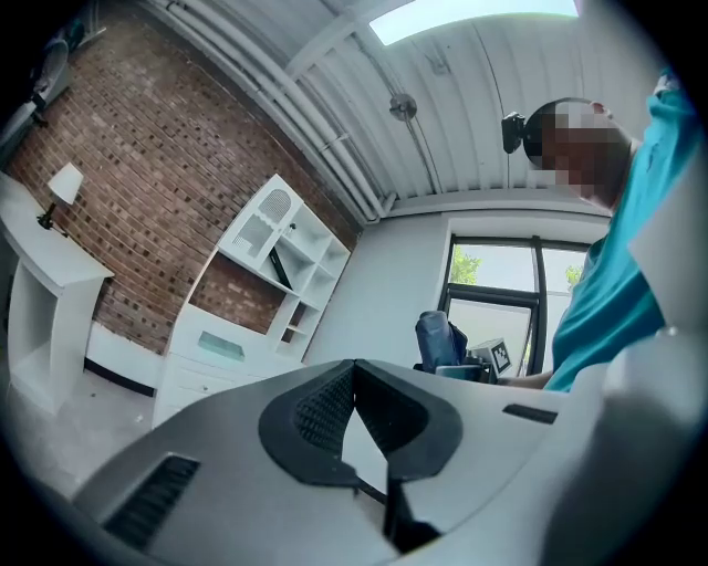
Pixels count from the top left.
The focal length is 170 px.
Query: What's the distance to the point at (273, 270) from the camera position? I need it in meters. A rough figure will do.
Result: 1.3 m
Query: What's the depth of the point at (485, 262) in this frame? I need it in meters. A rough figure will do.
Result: 1.4 m
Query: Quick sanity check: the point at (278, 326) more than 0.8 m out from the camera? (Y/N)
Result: Y
